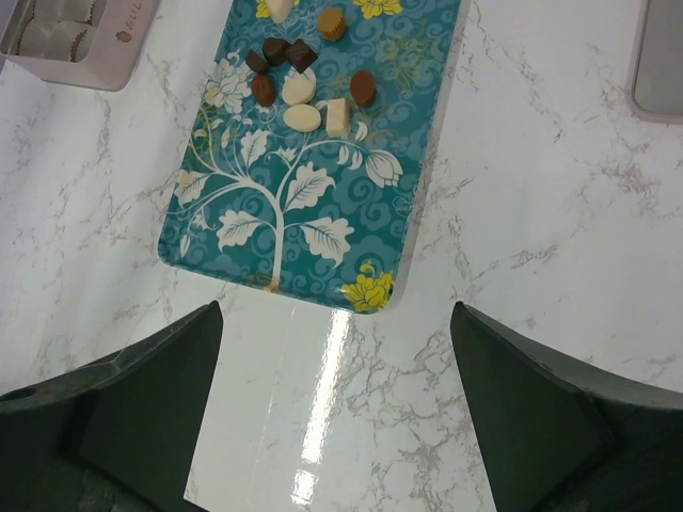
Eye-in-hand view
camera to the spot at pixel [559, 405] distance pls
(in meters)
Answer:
About 0.077 m from the camera.
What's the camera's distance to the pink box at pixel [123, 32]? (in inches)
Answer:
The depth is 20.4 in.
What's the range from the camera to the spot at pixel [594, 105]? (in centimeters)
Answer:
Estimated at 35.0 cm.
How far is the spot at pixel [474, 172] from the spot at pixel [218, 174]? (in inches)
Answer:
~10.6 in
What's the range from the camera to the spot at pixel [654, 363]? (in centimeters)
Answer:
Looks like 30.3 cm.
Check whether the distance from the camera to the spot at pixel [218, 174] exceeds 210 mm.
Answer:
yes
